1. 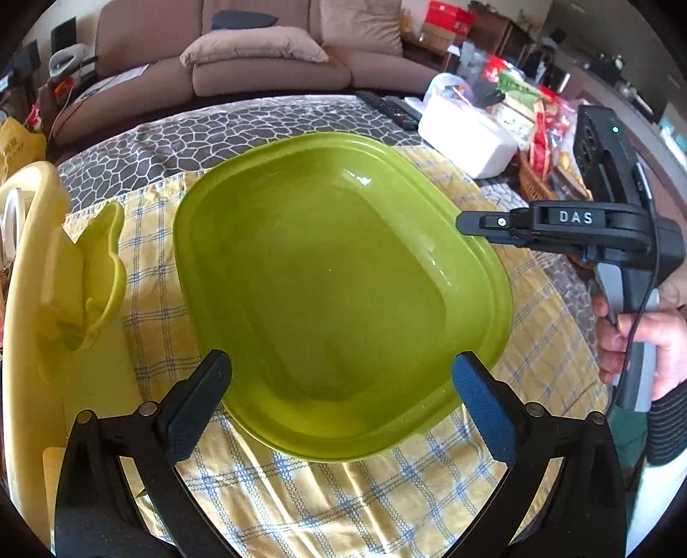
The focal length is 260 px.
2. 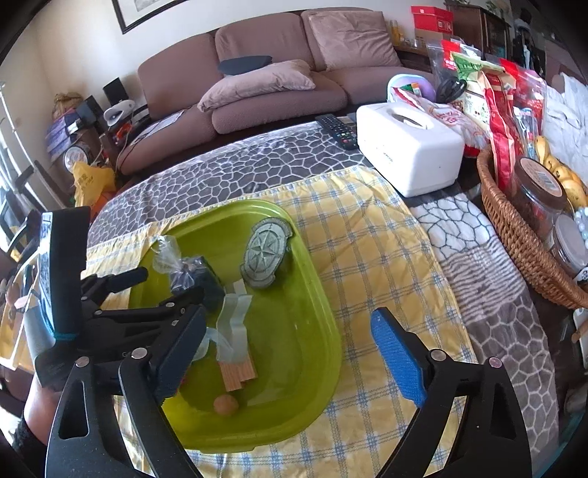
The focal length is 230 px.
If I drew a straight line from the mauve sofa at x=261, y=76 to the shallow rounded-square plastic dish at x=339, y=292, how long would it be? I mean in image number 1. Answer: About 91.3 cm.
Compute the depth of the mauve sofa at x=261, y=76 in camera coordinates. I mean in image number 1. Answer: About 70.6 cm.
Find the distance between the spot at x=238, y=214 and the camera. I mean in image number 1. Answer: About 23.0 cm.
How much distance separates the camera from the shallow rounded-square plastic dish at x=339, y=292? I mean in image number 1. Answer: About 21.3 cm.
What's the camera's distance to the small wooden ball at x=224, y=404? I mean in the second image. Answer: About 16.6 cm.
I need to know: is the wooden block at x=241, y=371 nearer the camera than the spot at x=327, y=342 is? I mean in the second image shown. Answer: No.
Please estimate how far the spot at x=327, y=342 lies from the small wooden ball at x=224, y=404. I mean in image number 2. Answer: About 11.5 cm.
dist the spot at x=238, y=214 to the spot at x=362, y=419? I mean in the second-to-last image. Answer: About 20.1 cm.
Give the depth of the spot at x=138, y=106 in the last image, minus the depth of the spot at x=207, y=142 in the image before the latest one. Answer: 75.9 cm.
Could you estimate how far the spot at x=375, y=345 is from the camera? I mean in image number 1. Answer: About 19.6 cm.
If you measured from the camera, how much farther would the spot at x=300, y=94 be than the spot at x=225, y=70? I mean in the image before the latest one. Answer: About 19.6 cm.
